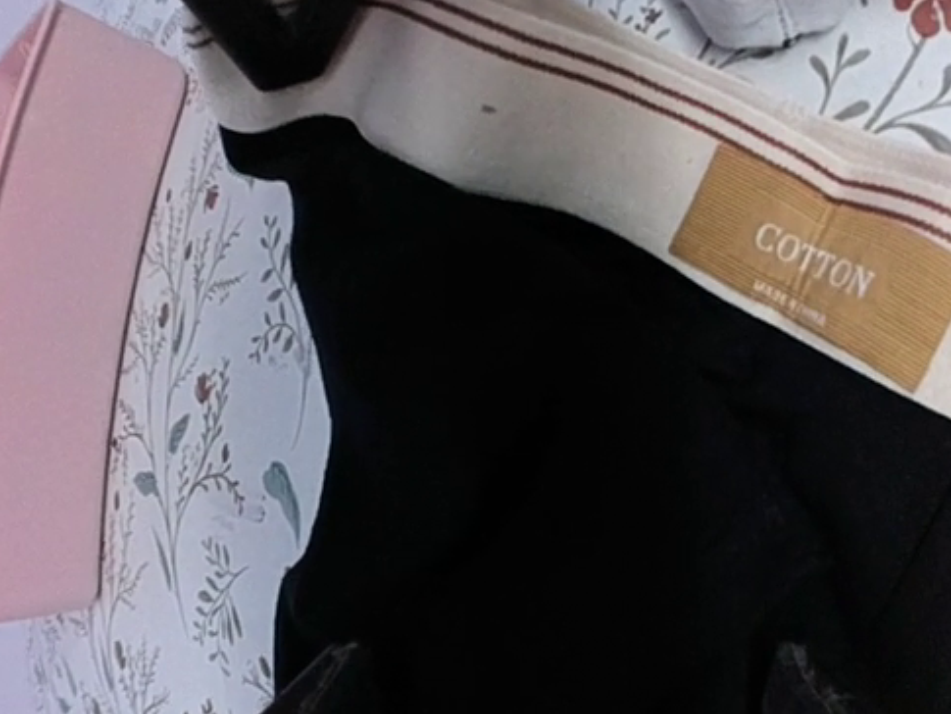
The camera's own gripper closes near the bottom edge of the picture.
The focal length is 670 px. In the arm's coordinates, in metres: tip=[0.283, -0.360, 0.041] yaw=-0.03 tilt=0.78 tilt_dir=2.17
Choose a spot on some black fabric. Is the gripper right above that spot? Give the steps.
Black fabric: at (602, 491)
Going straight down, the gripper lands at: (639, 643)
Offset right in the image ≈ -0.008 m
Offset up in the image ≈ 0.029 m
Image right, in the arm's axes = (cos(yaw), sin(yaw)) = (cos(-0.03), sin(-0.03)) = (1.000, -0.030)
Image up, in the arm's axes = (-sin(yaw), cos(yaw)) = (0.030, 1.000)
Move = offset right * image right + offset up * image up = -0.008 * (1.000, -0.030) + 0.029 * (0.030, 1.000) = (-0.007, 0.029) m
Target = tip + move = (0.283, -0.360) + (-0.007, 0.029) = (0.276, -0.331) m
Distance to move = sqrt((-0.007)^2 + 0.029^2) = 0.030 m
Lined up (within 0.02 m)? 0.030 >= 0.02, so no
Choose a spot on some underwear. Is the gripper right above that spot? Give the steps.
Underwear: at (716, 383)
Going straight down, the gripper lands at: (639, 643)
Offset right in the image ≈ 0.014 m
Offset up in the image ≈ 0.048 m
Image right, in the arm's axes = (cos(yaw), sin(yaw)) = (cos(-0.03), sin(-0.03)) = (1.000, -0.030)
Image up, in the arm's axes = (-sin(yaw), cos(yaw)) = (0.030, 1.000)
Move = offset right * image right + offset up * image up = 0.014 * (1.000, -0.030) + 0.048 * (0.030, 1.000) = (0.015, 0.048) m
Target = tip + move = (0.283, -0.360) + (0.015, 0.048) = (0.298, -0.312) m
Distance to move = sqrt(0.015^2 + 0.048^2) = 0.050 m
Lined up (within 0.02 m)? 0.050 >= 0.02, so no
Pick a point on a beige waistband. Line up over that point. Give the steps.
Beige waistband: at (891, 255)
Going straight down, the gripper lands at: (639, 643)
Offset right in the image ≈ 0.047 m
Offset up in the image ≈ 0.067 m
Image right, in the arm's axes = (cos(yaw), sin(yaw)) = (cos(-0.03), sin(-0.03)) = (1.000, -0.030)
Image up, in the arm's axes = (-sin(yaw), cos(yaw)) = (0.030, 1.000)
Move = offset right * image right + offset up * image up = 0.047 * (1.000, -0.030) + 0.067 * (0.030, 1.000) = (0.049, 0.066) m
Target = tip + move = (0.283, -0.360) + (0.049, 0.066) = (0.332, -0.294) m
Distance to move = sqrt(0.049^2 + 0.066^2) = 0.082 m
Lined up before the move (within 0.02 m)? 0.082 >= 0.02, so no
